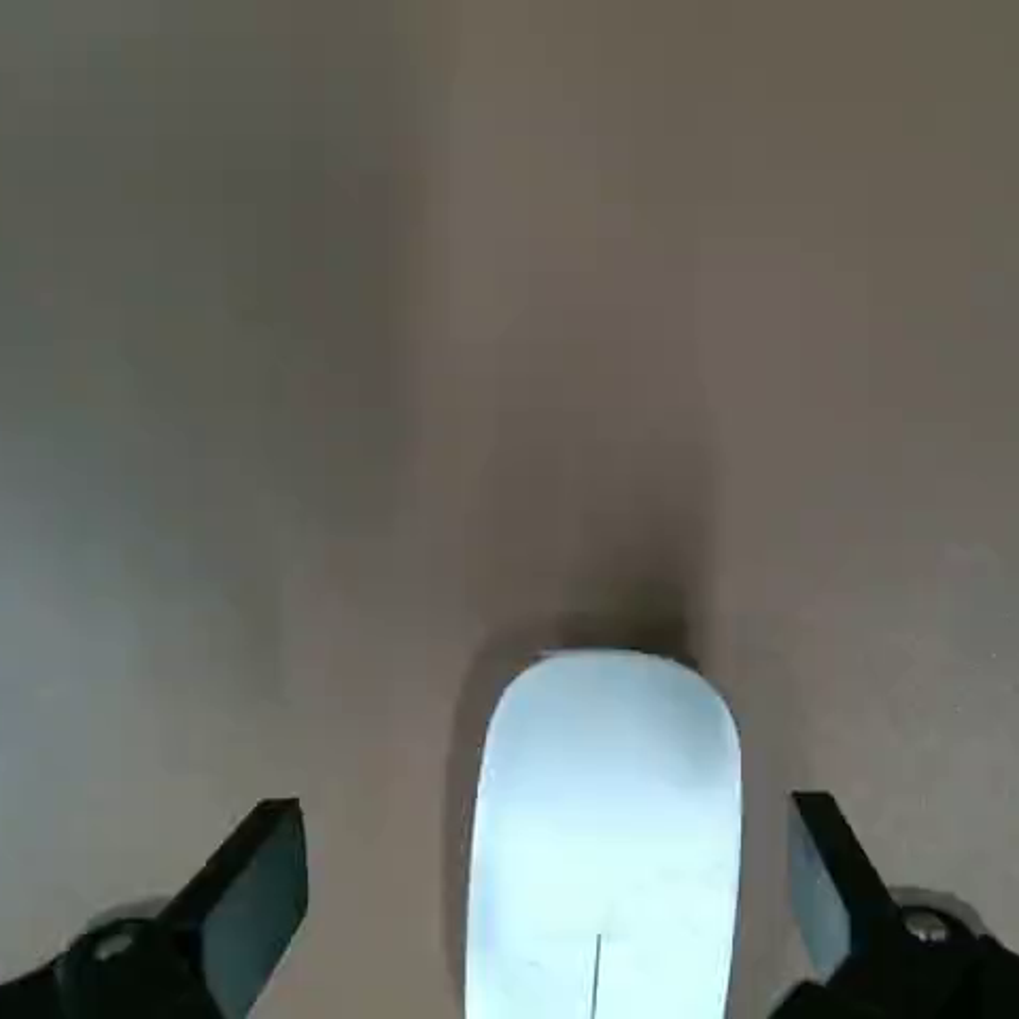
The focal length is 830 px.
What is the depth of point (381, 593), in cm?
19.3
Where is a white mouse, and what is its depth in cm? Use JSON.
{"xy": [608, 812], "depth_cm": 17.6}
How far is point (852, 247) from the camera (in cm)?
18.4
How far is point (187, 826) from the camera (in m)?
0.199
